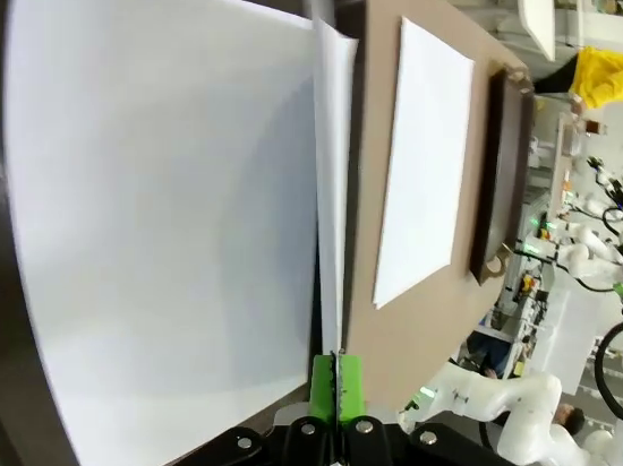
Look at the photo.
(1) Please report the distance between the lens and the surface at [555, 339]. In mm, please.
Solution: about 2097 millimeters
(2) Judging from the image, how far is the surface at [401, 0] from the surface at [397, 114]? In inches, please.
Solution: about 5 inches
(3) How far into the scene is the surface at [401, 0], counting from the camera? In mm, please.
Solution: about 349 millimeters
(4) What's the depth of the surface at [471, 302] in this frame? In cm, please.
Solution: about 77 centimeters
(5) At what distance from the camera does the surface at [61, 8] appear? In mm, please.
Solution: about 139 millimeters
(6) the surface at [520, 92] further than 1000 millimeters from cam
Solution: no
